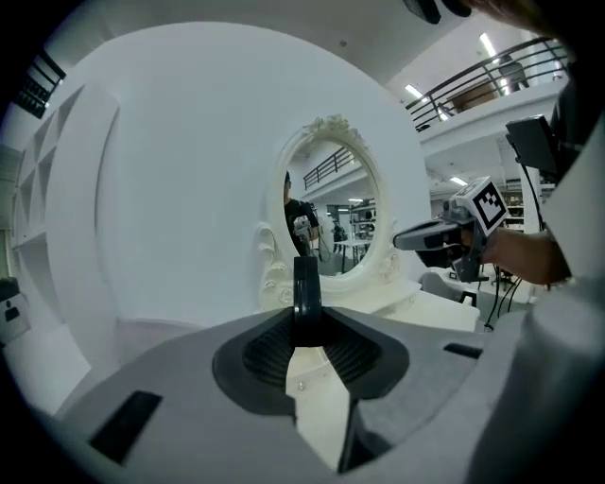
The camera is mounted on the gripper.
Distance, pixel column 239, row 115 to pixel column 343, row 322? (Unit: centimeters) Tell me briefly. Answer: I get 69.6 cm.
If I'm looking through this camera, how far away is pixel column 266, row 262? (Unit: centimeters) Tell me briefly. Answer: The camera is 43.7 cm from pixel column 266, row 262.
Which is nearer to us in this shot, pixel column 343, row 322 or pixel column 344, row 134? Tell me briefly. Answer: Pixel column 343, row 322 is the nearer one.
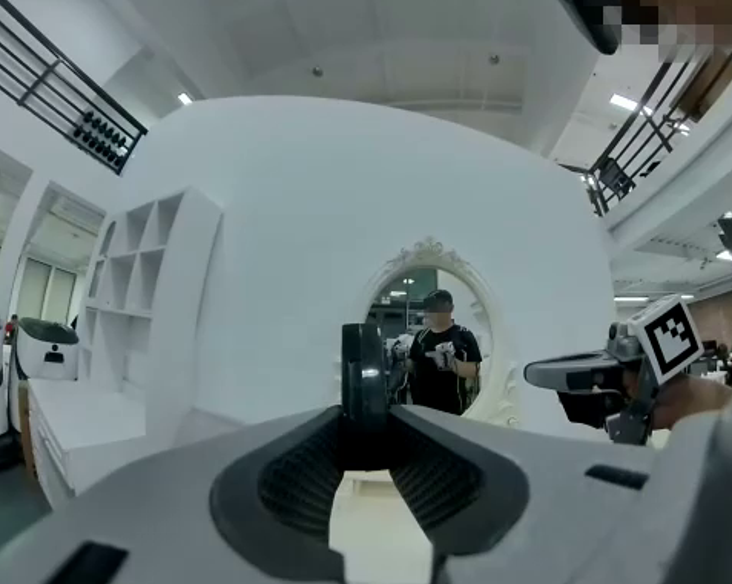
Distance, pixel column 544, row 293 to pixel column 436, row 321? (Unit: centimeters) Tell me briefly. Answer: I get 42.6 cm.
If I'm looking through this camera, how far away is pixel column 346, row 193? (Unit: centimeters) Tell me briefly. Answer: The camera is 101.8 cm from pixel column 346, row 193.
